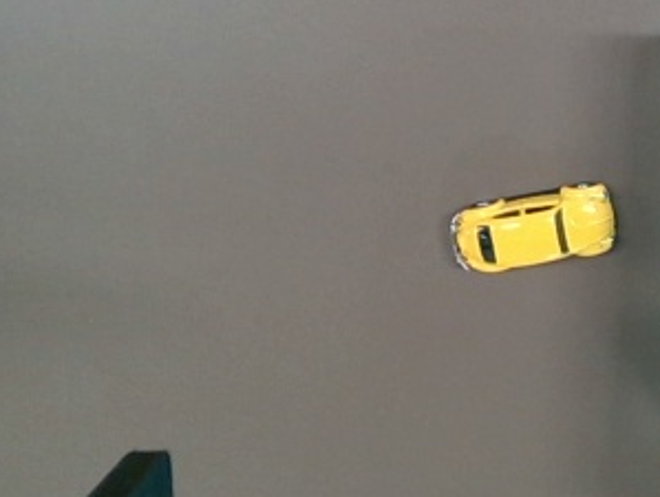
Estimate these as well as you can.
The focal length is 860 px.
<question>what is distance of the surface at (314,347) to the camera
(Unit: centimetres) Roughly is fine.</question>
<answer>Looks like 63 cm.</answer>
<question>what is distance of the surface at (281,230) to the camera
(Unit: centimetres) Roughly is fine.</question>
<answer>Looks like 61 cm.</answer>
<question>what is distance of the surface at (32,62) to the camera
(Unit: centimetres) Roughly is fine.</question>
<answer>Looks like 61 cm.</answer>
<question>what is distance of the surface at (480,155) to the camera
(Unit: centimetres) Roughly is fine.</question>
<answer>Looks like 57 cm.</answer>
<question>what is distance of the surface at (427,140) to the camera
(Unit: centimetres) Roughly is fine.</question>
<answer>Looks like 58 cm.</answer>
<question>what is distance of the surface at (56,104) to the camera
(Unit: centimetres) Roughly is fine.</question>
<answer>Looks like 62 cm.</answer>
